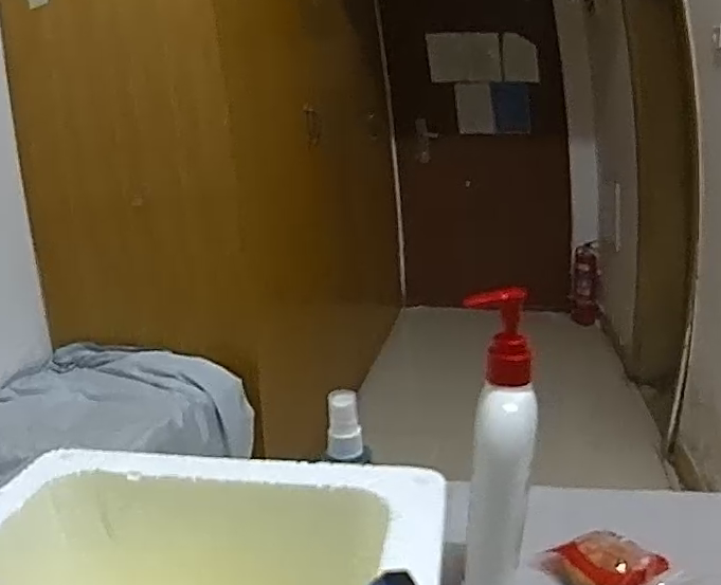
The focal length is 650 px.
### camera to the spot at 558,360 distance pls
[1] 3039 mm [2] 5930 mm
1

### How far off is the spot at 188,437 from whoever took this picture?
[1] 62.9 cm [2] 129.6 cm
2

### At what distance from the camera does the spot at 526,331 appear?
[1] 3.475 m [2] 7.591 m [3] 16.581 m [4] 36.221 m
1

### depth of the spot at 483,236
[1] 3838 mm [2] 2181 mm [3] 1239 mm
1

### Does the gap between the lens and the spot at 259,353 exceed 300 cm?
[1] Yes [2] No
2

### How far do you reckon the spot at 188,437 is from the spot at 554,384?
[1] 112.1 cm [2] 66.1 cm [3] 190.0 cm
3

